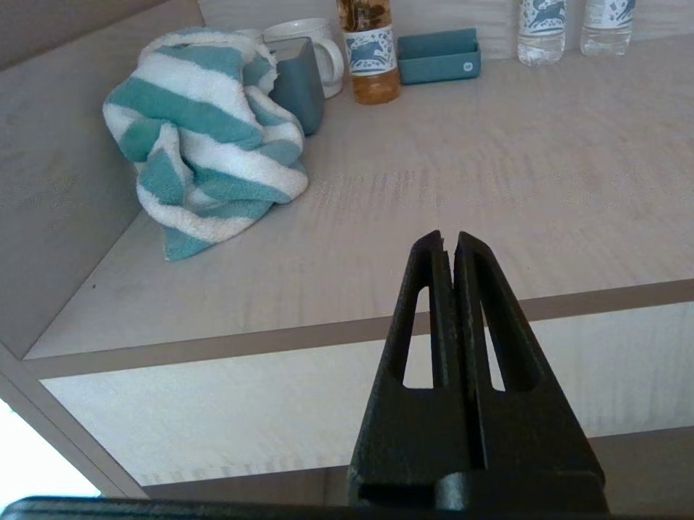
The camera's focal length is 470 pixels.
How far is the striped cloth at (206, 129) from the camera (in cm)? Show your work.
Real size ≈ 18.5 cm
Endpoints: (166, 35), (248, 226)
Apparent size = √((248 − 166)² + (226 − 35)²) = 208 px
Distance from the camera = focal length × real size ÷ apparent size = 470 × 18.5 ÷ 208 = 41.8 cm
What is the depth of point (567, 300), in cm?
29.4
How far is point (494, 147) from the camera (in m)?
0.47
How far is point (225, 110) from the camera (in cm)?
39.2
